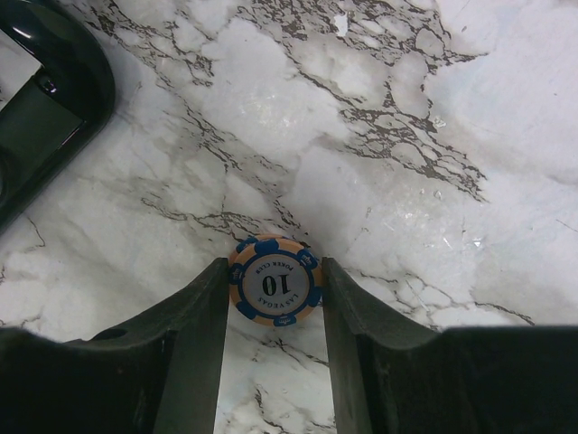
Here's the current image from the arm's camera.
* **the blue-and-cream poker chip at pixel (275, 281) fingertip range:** 0.7 centimetres
